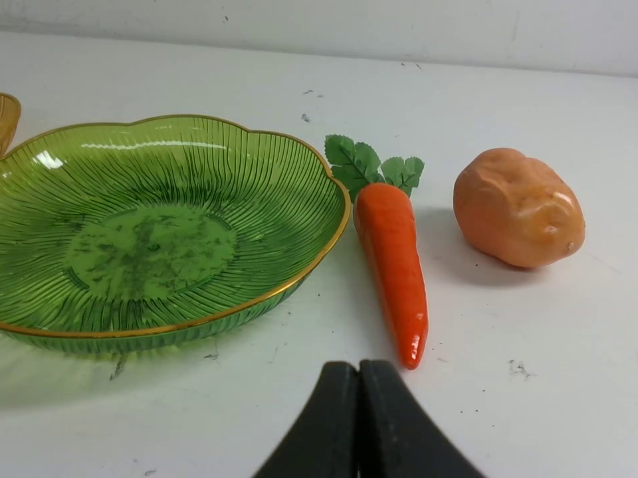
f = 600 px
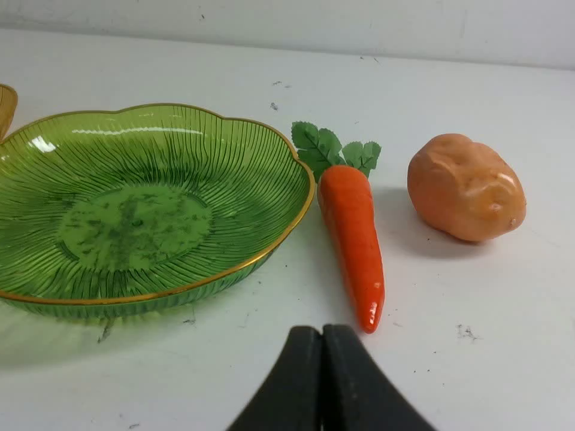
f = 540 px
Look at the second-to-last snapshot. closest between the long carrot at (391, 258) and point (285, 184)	the long carrot at (391, 258)
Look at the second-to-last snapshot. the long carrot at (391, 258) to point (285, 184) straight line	122 millimetres
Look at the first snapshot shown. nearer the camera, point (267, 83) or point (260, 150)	point (260, 150)
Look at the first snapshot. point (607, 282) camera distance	382 millimetres
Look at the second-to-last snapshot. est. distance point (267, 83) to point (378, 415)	601 millimetres
